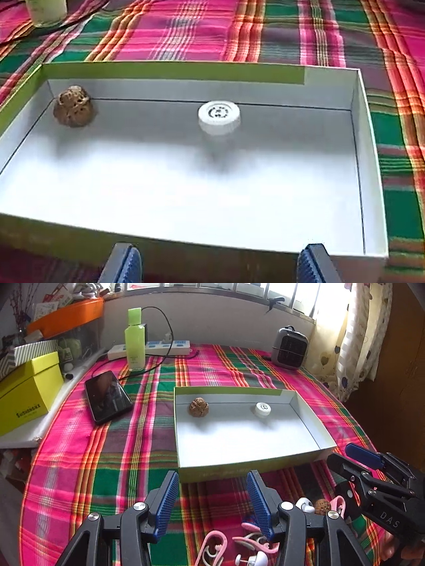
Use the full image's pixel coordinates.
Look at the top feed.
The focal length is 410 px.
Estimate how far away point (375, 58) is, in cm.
33.6
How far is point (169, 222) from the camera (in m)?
0.224
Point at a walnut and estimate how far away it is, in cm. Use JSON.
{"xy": [74, 105], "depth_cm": 27.7}
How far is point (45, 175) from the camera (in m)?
0.257
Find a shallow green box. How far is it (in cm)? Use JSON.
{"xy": [371, 172], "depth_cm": 20.5}
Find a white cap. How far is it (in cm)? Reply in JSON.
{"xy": [219, 117], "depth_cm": 25.8}
